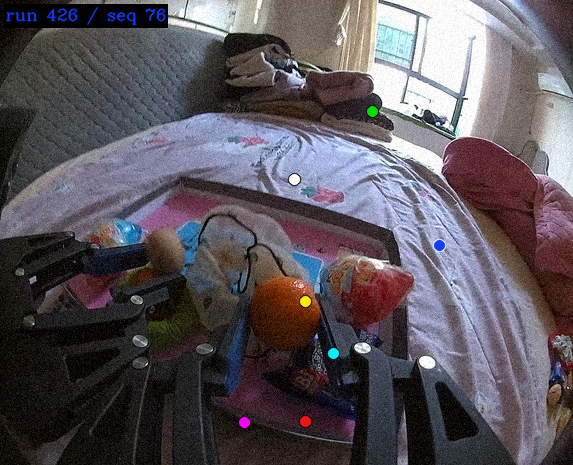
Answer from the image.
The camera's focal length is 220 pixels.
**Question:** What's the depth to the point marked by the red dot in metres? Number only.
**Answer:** 0.105

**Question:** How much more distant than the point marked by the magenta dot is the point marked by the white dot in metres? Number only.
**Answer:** 0.272

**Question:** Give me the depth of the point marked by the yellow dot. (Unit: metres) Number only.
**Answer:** 0.103

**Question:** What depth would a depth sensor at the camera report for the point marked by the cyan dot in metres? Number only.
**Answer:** 0.076

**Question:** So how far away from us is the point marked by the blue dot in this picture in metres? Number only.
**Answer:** 0.280

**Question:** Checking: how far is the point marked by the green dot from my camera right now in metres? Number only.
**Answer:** 0.883

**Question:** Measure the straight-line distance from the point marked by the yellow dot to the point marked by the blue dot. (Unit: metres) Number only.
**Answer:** 0.292

